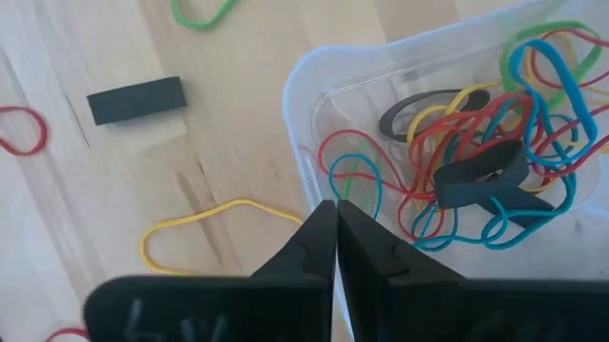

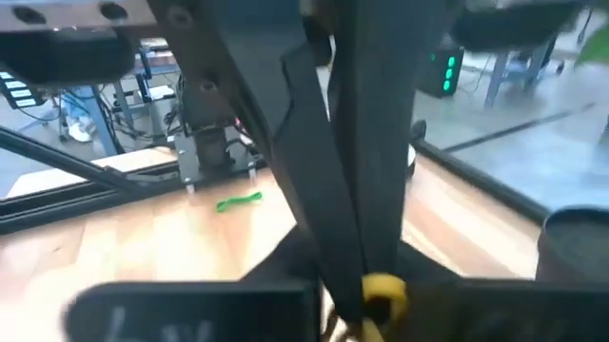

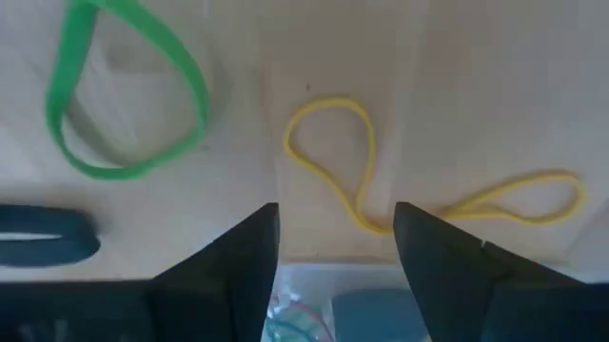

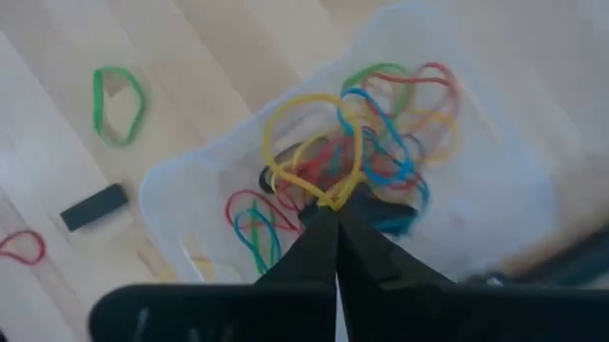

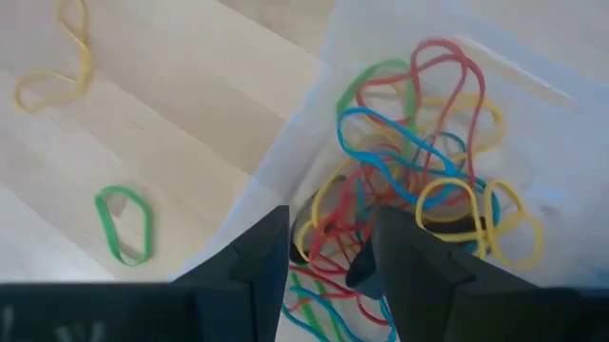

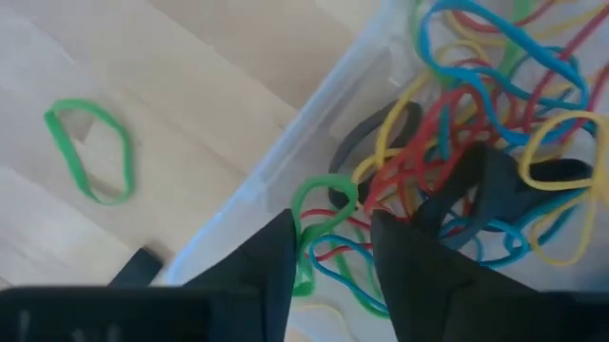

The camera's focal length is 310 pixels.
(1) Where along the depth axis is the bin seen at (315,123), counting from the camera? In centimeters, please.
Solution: 16.3
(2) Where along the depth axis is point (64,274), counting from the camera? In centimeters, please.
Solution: 22.4
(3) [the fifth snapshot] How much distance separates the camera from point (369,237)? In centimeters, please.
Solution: 17.3
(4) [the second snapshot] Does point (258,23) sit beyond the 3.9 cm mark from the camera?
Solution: yes
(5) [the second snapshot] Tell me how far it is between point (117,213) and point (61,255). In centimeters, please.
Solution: 9.1
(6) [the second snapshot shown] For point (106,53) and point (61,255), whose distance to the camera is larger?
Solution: point (61,255)
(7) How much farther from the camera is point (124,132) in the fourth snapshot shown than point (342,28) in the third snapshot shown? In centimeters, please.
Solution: 17.9
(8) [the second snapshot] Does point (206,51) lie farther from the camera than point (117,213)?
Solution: no
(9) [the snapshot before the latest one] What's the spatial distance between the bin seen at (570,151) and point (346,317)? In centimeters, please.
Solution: 16.5
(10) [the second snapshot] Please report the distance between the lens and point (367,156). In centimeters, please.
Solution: 6.4
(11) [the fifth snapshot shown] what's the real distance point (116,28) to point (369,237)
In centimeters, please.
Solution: 24.5
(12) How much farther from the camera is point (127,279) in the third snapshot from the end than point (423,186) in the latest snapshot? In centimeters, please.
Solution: 14.0
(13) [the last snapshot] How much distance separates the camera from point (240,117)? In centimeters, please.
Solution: 16.8
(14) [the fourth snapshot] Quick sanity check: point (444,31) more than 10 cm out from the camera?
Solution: yes
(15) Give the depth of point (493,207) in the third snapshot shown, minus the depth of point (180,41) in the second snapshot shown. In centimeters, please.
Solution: 5.6
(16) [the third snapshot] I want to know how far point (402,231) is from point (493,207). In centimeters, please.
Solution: 6.1
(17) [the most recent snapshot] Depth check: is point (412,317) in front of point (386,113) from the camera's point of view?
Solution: yes
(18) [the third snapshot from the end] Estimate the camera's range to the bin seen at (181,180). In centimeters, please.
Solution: 26.3
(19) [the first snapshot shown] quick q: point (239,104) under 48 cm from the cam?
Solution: yes
